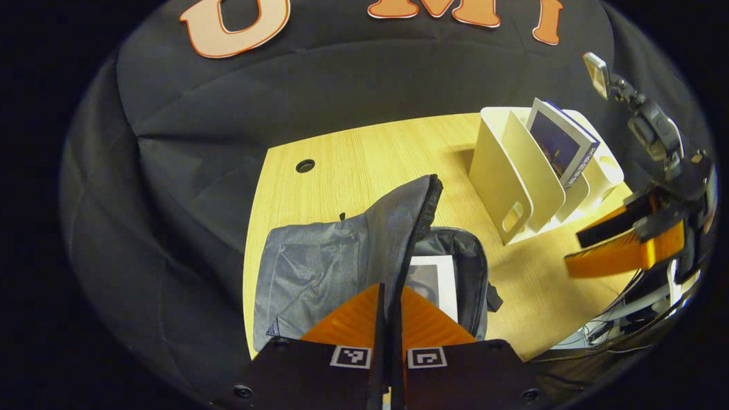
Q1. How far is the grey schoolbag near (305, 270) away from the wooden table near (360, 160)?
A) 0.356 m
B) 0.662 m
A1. A) 0.356 m

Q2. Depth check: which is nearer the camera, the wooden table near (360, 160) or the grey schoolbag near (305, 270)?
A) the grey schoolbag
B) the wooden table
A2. A) the grey schoolbag

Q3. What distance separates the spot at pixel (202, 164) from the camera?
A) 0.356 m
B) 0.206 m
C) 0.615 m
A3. C) 0.615 m

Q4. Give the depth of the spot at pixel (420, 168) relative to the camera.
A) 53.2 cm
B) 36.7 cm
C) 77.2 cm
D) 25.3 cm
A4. A) 53.2 cm

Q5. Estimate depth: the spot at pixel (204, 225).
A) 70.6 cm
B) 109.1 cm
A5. A) 70.6 cm

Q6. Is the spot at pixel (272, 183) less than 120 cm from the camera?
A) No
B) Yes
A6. B) Yes

